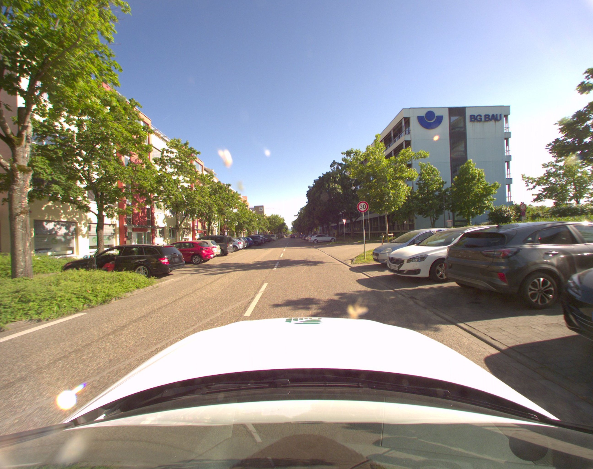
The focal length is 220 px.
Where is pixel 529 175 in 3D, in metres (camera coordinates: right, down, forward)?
(19.58, -4.87, 18.99)

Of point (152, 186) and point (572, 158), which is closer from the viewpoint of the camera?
point (572, 158)

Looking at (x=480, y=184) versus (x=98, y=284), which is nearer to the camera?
(x=98, y=284)

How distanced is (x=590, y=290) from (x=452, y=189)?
1199 inches

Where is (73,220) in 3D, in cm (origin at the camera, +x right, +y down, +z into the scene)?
(-1799, -101, 1755)

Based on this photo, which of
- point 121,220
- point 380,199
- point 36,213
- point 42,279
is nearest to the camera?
point 42,279

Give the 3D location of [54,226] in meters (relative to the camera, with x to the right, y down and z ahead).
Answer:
(-18.07, -0.46, 16.26)

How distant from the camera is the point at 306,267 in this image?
1066 cm

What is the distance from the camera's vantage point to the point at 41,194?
1296cm

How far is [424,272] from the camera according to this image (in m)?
6.36

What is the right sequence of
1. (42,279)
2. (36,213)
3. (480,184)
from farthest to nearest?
(480,184) → (36,213) → (42,279)

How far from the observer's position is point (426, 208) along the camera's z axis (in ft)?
88.0

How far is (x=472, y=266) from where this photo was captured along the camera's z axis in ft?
15.2

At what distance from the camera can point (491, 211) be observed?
2919 cm

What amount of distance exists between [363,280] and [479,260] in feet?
11.4

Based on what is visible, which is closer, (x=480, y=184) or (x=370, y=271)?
(x=370, y=271)

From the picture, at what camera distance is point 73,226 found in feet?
57.9

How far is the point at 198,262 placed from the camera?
14.0 m

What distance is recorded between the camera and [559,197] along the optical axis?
1683 cm

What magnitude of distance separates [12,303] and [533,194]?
96.6ft

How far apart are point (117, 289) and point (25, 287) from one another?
69.0 inches

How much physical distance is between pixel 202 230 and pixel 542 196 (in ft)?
140

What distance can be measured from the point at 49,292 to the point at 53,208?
16373 mm
